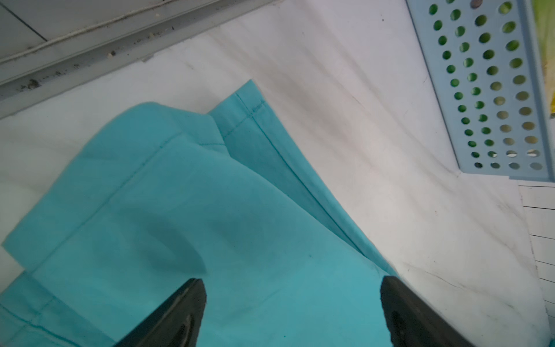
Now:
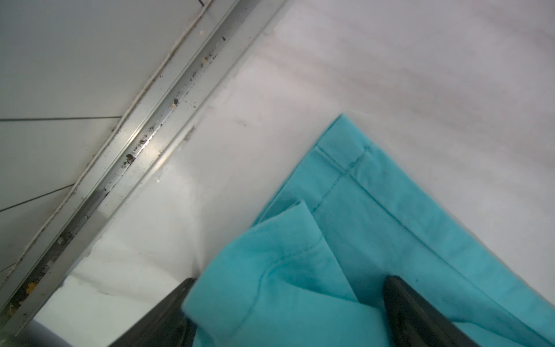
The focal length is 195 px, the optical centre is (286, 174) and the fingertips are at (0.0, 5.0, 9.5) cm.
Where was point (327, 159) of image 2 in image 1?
[240, 102]
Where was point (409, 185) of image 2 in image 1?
[283, 130]
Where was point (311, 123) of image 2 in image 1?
[234, 81]
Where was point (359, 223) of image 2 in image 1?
[255, 148]
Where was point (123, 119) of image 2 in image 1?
[48, 44]
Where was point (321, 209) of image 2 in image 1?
[233, 133]
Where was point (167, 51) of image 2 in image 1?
[122, 13]
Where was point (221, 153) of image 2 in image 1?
[170, 79]
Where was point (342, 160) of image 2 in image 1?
[248, 105]
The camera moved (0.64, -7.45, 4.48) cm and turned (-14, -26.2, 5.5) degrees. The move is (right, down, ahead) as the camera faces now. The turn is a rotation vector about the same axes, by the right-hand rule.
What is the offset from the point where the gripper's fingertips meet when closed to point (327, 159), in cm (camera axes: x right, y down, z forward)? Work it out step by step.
Same point in image 1: (240, 102)
Lens distortion: small
With the camera's turn undone = (240, 102) rotated by (14, 26.2, -5.5) degrees = (321, 43)
Shift in y = 43 - 159 = -116 px
Pixels from centre = 43 - 174 = -131 px
Depth = (focal length × move down - pixels from centre × move ahead) / shift = (195 × (-7.45) - (-131) × 4.48) / (-116) = (-1452.75 - (-586.88)) / (-116) = -865.87 / (-116) = 7.5 cm
Right of the camera = (x - centre x) × depth / focal length = (327 - 286) × 7.5 / 195 = 1.6 cm
Down from the camera = (y - centre y) × depth / focal length = (159 - 174) × 7.5 / 195 = -0.6 cm
Offset = (right, down, depth) - fingertips = (1.6, -0.6, 7.5) - (0.0, 5.0, 9.5) = (1.6, -5.6, -2.0) cm
Would closing now pinch that exact spot? no
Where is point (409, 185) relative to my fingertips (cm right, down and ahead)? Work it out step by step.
Same point in image 1: (283, 130)
Lens distortion: small
With the camera's turn undone = (283, 130) rotated by (14, 26.2, -5.5) degrees = (375, 63)
Shift in y = 63 - 185 = -122 px
Pixels from centre = 63 - 174 = -111 px
Depth = (focal length × move down - pixels from centre × move ahead) / shift = (195 × (-7.45) - (-111) × 4.48) / (-122) = (-1452.75 - (-497.28)) / (-122) = -955.47 / (-122) = 7.8 cm
Right of the camera = (x - centre x) × depth / focal length = (409 - 286) × 7.8 / 195 = 4.9 cm
Down from the camera = (y - centre y) × depth / focal length = (185 - 174) × 7.8 / 195 = 0.4 cm
Offset = (right, down, depth) - fingertips = (4.9, 0.4, 7.8) - (0.0, 5.0, 9.5) = (4.9, -4.6, -1.7) cm
Would closing now pinch that exact spot? no
